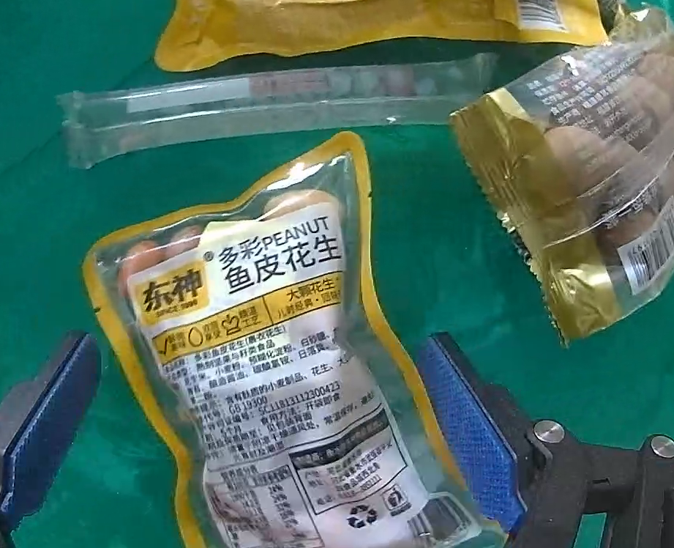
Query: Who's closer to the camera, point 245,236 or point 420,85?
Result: Point 245,236.
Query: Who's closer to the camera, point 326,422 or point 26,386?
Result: Point 26,386.
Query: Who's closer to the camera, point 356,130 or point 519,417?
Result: Point 519,417.
